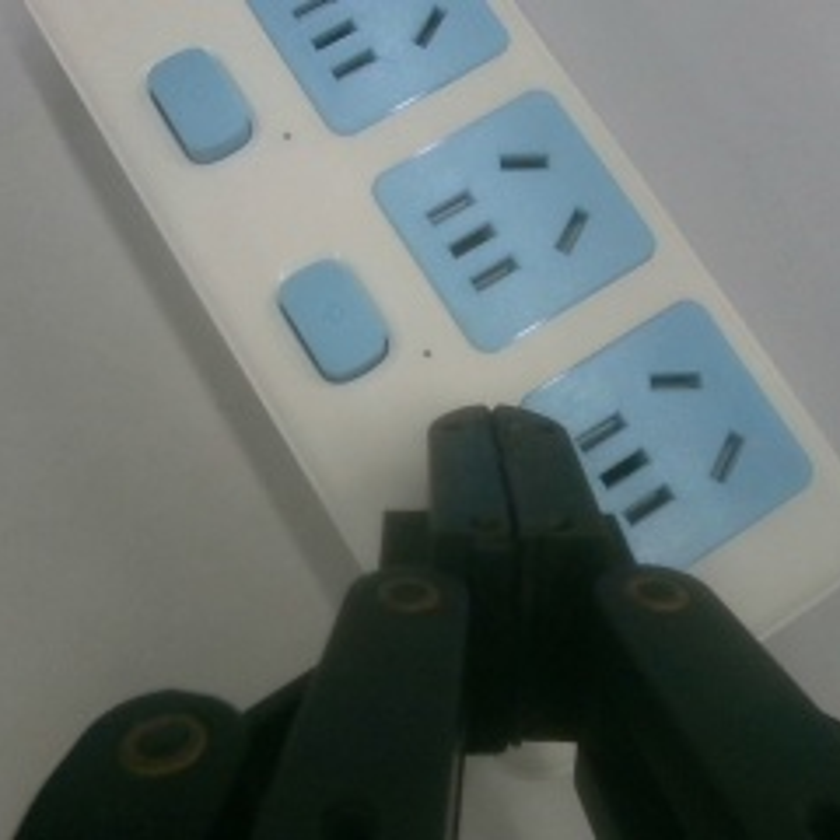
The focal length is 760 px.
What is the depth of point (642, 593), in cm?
7.2
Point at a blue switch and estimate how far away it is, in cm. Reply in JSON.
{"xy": [330, 320], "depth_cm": 11.4}
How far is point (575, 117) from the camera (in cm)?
12.3
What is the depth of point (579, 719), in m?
0.08
